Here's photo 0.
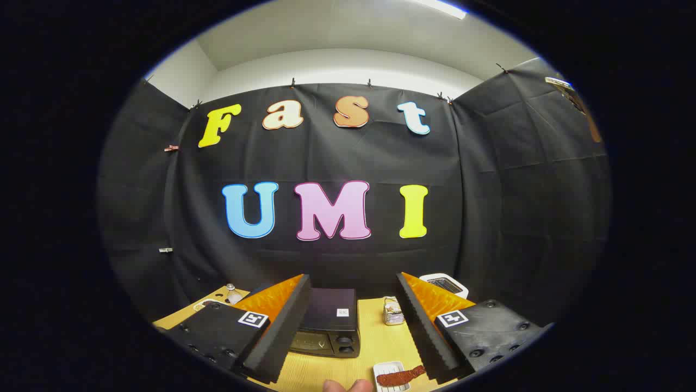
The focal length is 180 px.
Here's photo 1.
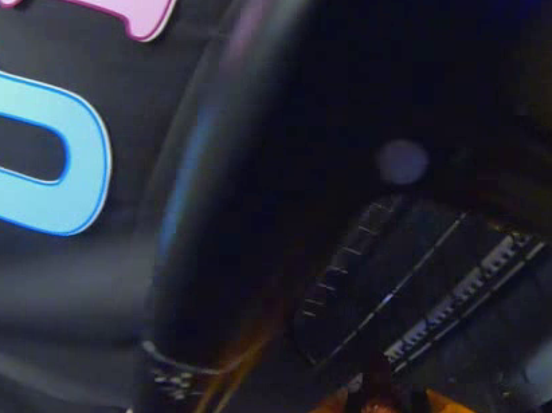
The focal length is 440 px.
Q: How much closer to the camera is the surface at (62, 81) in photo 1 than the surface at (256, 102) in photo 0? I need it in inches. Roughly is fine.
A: 10 inches
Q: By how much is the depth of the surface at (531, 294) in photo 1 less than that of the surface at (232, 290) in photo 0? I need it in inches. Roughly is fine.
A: 10 inches
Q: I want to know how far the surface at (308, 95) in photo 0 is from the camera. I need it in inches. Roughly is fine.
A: Around 33 inches
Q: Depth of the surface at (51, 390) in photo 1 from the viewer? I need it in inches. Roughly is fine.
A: Around 35 inches
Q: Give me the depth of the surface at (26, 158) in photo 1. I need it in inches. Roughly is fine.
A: Around 24 inches
